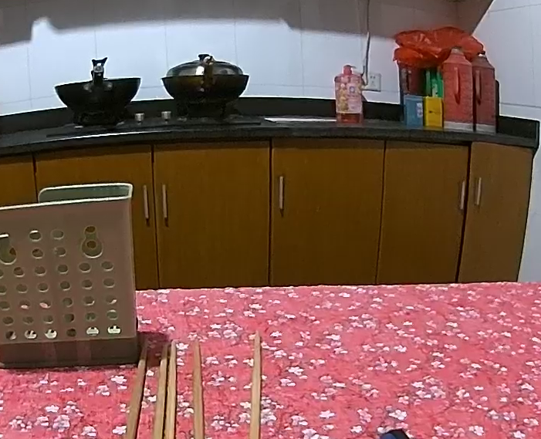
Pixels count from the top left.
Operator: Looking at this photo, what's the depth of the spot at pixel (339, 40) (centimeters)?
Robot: The spot at pixel (339, 40) sits about 211 centimeters away.
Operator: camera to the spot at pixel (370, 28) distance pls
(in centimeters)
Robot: That's 214 centimeters.
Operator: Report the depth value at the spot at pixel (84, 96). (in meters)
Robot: Roughly 1.55 meters.
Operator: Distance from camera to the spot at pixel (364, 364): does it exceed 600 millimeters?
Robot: No
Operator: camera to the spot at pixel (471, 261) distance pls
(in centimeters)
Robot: Roughly 185 centimeters.
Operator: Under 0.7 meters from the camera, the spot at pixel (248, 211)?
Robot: No
